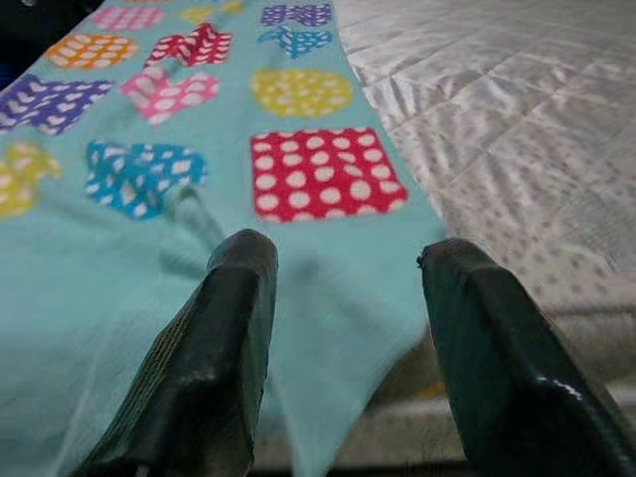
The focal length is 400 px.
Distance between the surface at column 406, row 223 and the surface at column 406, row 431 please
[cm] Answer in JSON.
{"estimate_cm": 16.5}

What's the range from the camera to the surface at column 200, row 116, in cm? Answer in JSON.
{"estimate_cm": 46.8}

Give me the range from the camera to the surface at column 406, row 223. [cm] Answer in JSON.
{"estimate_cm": 33.3}

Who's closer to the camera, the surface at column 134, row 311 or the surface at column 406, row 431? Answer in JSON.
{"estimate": "surface at column 134, row 311"}

